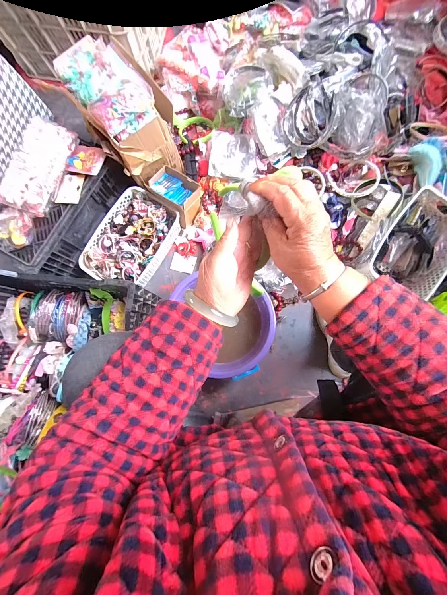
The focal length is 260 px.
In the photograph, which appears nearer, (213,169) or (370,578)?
(370,578)

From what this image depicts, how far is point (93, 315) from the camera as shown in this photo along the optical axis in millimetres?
673

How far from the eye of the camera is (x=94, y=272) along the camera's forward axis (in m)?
0.751

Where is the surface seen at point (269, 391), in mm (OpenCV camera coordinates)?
(135, 280, 771)

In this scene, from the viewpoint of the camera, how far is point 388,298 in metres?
0.262

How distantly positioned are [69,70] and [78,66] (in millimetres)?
25

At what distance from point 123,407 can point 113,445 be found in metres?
0.034

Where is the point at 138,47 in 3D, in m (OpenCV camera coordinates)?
(-0.276, -0.814, 0.842)

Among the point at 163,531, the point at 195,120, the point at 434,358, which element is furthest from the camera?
the point at 195,120

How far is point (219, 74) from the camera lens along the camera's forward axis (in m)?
0.852

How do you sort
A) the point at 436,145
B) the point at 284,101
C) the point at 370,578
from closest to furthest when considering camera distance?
the point at 370,578 < the point at 436,145 < the point at 284,101

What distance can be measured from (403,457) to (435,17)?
1437 mm

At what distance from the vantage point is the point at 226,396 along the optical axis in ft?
2.544

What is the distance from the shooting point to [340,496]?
0.599 feet

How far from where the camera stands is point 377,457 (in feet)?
0.717

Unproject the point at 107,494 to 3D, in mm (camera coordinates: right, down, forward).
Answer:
(-97, 165, 217)

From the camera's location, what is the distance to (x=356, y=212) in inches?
30.86

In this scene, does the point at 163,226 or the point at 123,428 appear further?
the point at 163,226

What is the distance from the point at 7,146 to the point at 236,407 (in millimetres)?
896

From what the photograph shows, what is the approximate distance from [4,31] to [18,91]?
48.7 cm

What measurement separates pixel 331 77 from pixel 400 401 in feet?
3.170

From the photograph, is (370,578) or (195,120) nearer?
(370,578)

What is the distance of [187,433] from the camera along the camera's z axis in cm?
34.1
